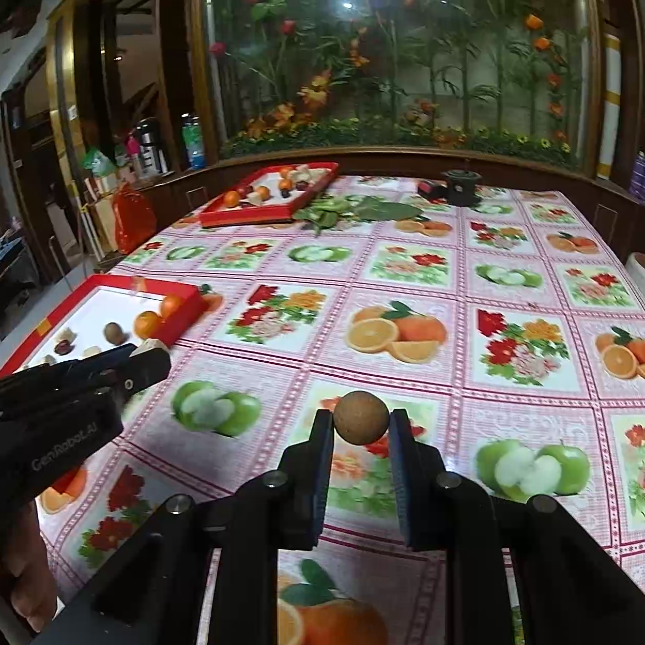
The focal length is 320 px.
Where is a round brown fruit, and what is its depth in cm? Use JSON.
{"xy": [361, 416], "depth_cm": 11.1}
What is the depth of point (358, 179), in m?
0.611
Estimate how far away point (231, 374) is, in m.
0.239
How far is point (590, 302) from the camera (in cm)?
27.3
